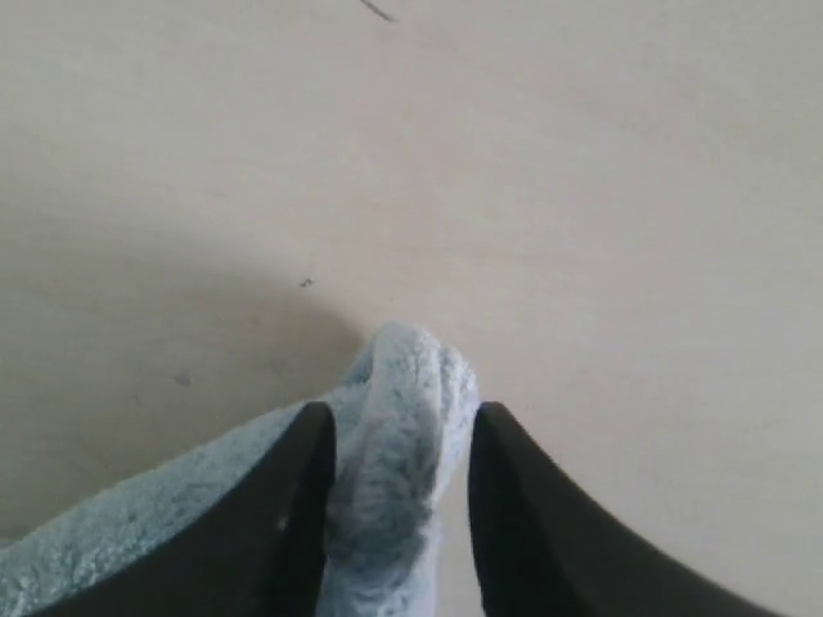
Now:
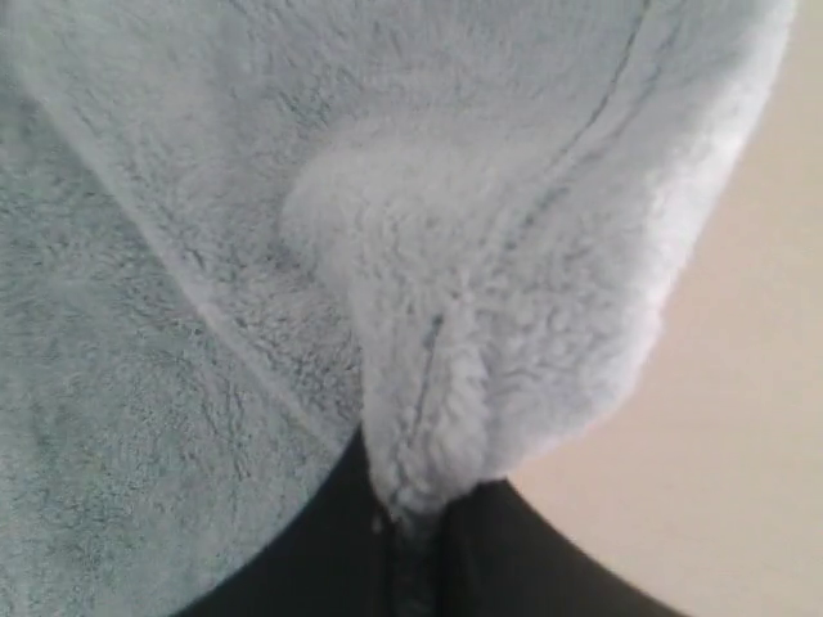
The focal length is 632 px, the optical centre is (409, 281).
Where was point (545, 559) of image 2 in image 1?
on the gripper
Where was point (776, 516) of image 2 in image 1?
[804, 428]
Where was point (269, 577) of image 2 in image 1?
on the gripper
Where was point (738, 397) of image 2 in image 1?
[771, 333]
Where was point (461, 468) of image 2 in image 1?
moved
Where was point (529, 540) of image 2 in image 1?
on the gripper
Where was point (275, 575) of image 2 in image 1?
on the gripper
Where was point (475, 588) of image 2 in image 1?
on the gripper
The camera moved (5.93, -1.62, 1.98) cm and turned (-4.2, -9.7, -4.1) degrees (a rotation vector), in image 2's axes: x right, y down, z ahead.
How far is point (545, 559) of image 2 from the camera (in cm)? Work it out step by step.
Match in image 1: it moves with the camera, so can't triangulate
Estimated depth ≈ 7.0 cm
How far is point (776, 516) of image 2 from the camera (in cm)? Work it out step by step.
Match in image 1: (804, 428)
Lens distortion: small
With the camera's turn undone = (804, 428) rotated by (4.2, 9.7, 4.1) degrees = (951, 431)
Parallax in x = 951 − 776 = 175 px
Pixels from centre = 951 − 409 = 542 px
Depth = (focal length × move right − pixels from centre × move ahead) / parallax = (632 × 5.93 − 542 × 1.98) / 175 = (3747.76 − 1073.16) / 175 = 2674.6 / 175 = 15.3 cm
